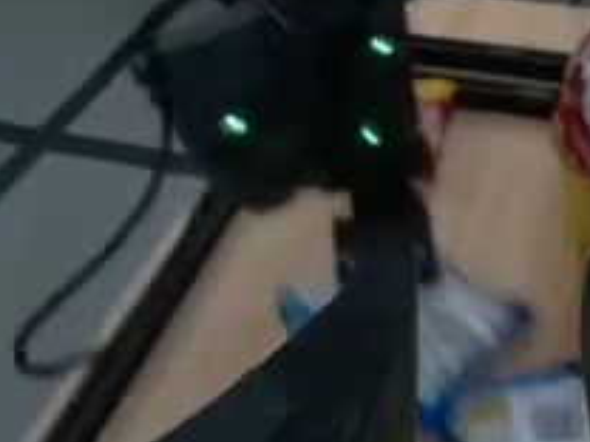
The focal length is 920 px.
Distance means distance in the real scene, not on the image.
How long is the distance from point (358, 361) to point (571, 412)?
1.436 ft

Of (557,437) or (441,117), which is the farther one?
(441,117)

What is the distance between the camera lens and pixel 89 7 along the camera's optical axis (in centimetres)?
269.0

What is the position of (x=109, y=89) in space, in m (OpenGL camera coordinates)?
(-0.455, 0.334, -2.367)

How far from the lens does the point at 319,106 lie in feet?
1.532

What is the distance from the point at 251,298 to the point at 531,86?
0.305 metres

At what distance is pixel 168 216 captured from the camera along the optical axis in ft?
6.483

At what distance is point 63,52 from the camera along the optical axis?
2.527 m

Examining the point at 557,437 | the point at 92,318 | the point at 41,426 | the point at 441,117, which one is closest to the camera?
the point at 557,437

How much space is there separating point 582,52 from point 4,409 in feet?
4.392

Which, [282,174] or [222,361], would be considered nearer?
[282,174]

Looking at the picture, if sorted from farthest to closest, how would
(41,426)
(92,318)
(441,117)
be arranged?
(92,318) > (441,117) > (41,426)

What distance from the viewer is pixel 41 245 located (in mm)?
1967

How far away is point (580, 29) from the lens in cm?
81.8

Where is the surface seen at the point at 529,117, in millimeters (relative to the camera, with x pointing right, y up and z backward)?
(194, 85, -739)

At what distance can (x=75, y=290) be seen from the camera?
184.5 cm

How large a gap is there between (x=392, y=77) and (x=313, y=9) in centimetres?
6.3

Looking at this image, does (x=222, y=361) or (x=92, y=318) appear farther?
(x=92, y=318)

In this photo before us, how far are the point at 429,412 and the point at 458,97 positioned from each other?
324mm

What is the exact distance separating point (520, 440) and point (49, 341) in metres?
1.396

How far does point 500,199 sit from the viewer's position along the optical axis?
26.40 inches

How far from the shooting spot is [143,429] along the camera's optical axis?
564 mm

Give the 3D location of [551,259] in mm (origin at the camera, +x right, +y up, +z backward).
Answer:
(178, -27, -621)
